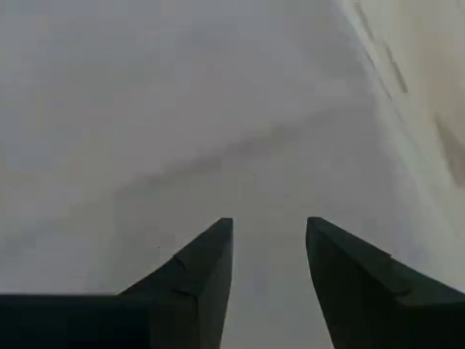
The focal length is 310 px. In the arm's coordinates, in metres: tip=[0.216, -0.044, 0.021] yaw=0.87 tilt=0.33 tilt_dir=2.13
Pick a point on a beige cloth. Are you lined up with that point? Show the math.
Beige cloth: pixel (455, 116)
Spot straight below the gripper: (254, 212)
Gap right in the picture ≈ 0.102 m
Gap up in the picture ≈ 0.045 m
Picture right, in the arm's axes = (cos(yaw), sin(yaw)) = (cos(0.87), sin(0.87)) = (0.645, 0.764)
Picture up, in the arm's axes = (-sin(yaw), cos(yaw)) = (-0.764, 0.645)
Move = gap right · picture right + gap up · picture up = 0.102 · (0.645, 0.764) + 0.045 · (-0.764, 0.645) = (0.031, 0.107) m
Goal = tip + move = (0.216, -0.044) + (0.031, 0.107) = (0.247, 0.063) m
Length of the move = √(0.031² + 0.107²) = 0.111 m
Lined up (within 0.02 m)? 0.111 ≥ 0.02, so no
